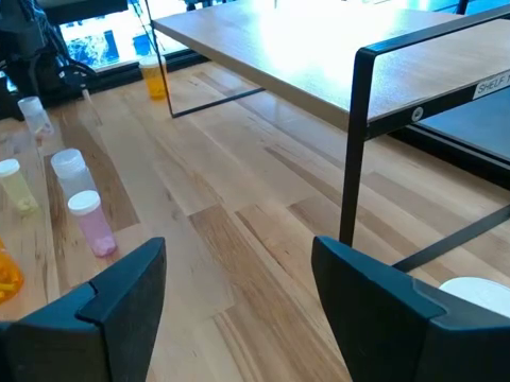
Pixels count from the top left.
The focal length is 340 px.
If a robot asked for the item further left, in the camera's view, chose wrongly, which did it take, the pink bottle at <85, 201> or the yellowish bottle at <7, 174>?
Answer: the pink bottle
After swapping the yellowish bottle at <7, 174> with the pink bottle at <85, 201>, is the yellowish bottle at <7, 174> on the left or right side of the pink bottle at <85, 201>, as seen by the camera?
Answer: right
